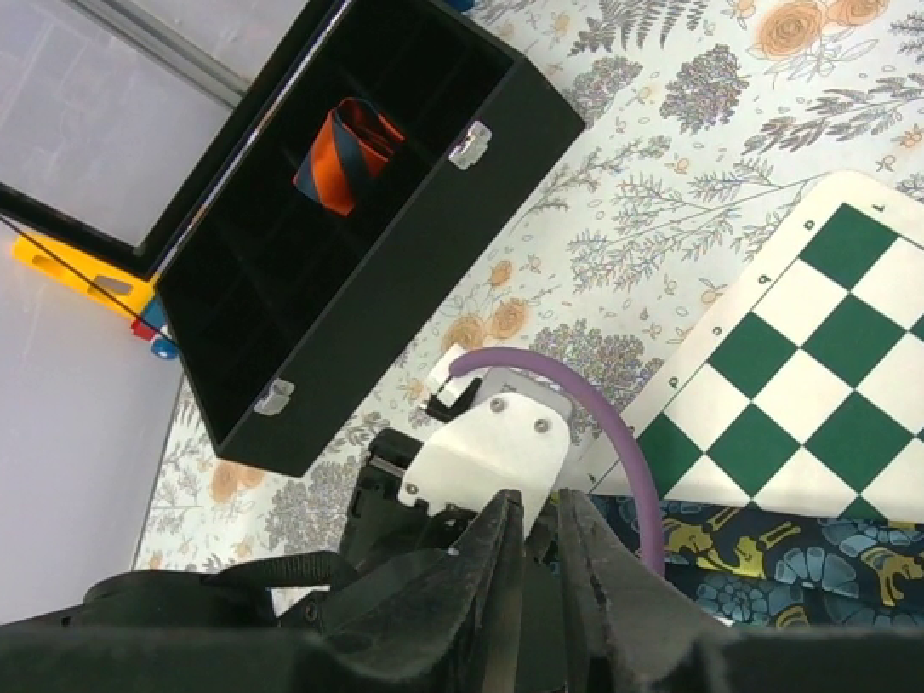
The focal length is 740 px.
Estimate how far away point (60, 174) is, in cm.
61.4
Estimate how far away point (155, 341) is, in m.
0.790
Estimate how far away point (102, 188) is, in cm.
63.9
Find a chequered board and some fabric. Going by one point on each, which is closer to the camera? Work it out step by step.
Chequered board: pixel (904, 382), depth ≈ 34.9 cm
Fabric: pixel (358, 140), depth ≈ 53.7 cm
Compare the depths: 34.9 < 53.7
Closer to the camera: chequered board
